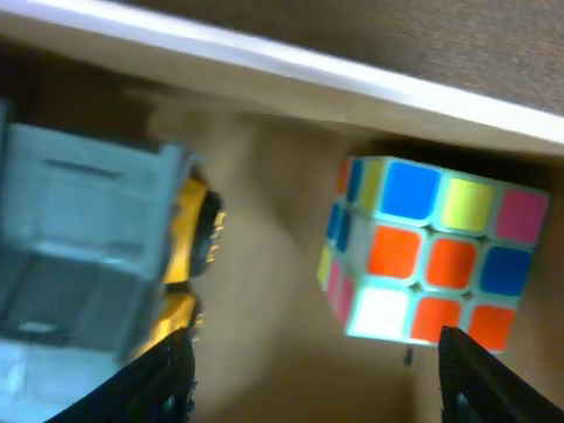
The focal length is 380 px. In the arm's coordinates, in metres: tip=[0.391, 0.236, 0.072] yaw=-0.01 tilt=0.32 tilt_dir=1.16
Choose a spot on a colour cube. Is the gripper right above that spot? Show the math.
Colour cube: pixel (435, 227)
Where the gripper would land: (284, 265)
Error right in the picture ≈ 0.042 m
Error up in the picture ≈ 0.026 m
Picture right, in the arm's axes = (cos(yaw), sin(yaw)) = (cos(-0.01), sin(-0.01)) = (1.000, -0.010)
Picture up, in the arm's axes = (-sin(yaw), cos(yaw)) = (0.010, 1.000)
Move = error right × picture right + error up × picture up = 0.042 × (1.000, -0.010) + 0.026 × (0.010, 1.000) = (0.042, 0.026) m
Goal = tip + move = (0.391, 0.236) + (0.042, 0.026) = (0.433, 0.262) m
Length of the move = √(0.042² + 0.026²) = 0.049 m
Lined up (within 0.02 m)? 0.049 ≥ 0.02, so no
